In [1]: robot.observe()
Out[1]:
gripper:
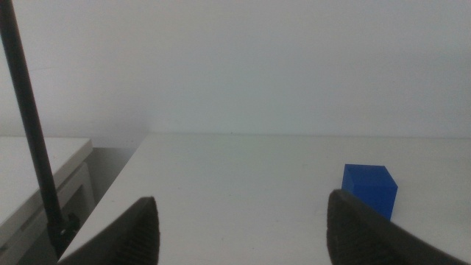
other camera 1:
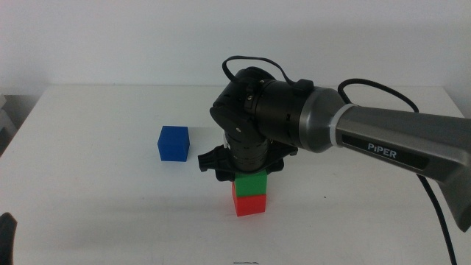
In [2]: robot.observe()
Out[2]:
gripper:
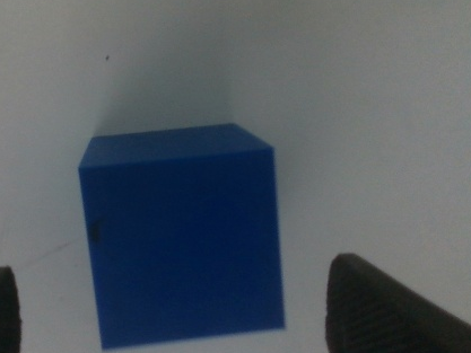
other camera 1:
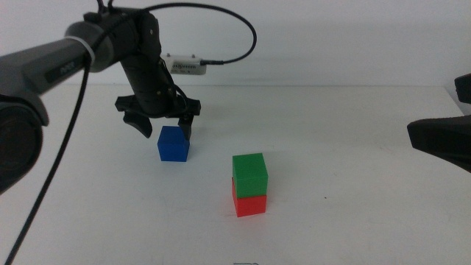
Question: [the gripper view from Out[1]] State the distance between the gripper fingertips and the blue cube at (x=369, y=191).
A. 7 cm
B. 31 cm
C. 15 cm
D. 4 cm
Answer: B. 31 cm

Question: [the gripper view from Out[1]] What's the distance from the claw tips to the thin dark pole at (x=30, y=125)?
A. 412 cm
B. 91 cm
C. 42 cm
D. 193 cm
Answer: C. 42 cm

